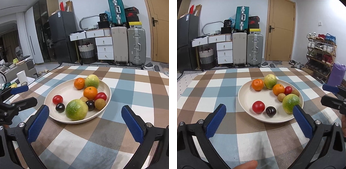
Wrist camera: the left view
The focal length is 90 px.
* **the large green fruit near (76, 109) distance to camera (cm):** 17
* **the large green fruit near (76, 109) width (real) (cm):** 5
